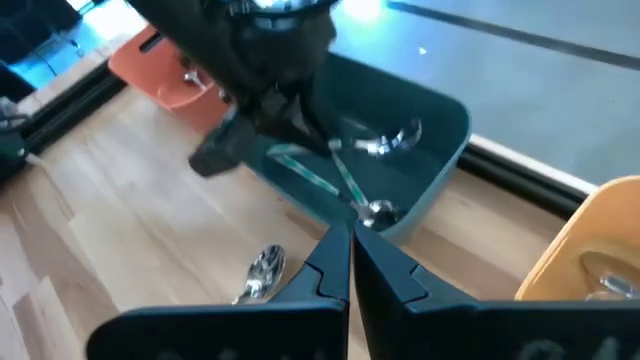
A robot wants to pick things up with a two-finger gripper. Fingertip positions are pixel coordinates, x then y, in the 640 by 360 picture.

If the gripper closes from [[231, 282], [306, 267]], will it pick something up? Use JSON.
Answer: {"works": true}

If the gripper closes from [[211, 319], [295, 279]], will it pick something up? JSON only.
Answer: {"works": false, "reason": "slips"}

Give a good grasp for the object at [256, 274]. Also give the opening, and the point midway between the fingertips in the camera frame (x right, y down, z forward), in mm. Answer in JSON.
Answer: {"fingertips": [[254, 254], [283, 294]], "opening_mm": 50, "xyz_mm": [-53, 86, 298]}

